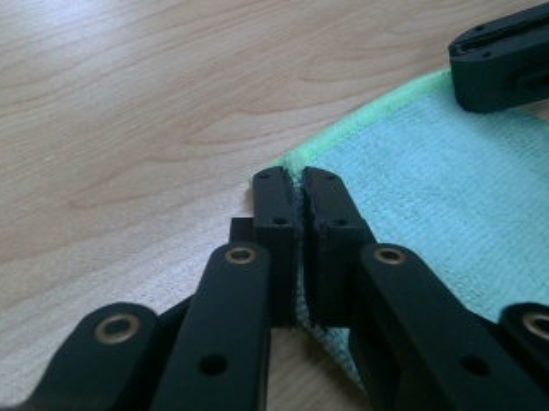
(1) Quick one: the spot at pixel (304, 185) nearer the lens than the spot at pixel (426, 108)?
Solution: yes
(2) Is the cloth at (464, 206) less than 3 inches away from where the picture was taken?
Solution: no
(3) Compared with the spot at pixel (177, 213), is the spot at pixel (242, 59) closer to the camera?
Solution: no
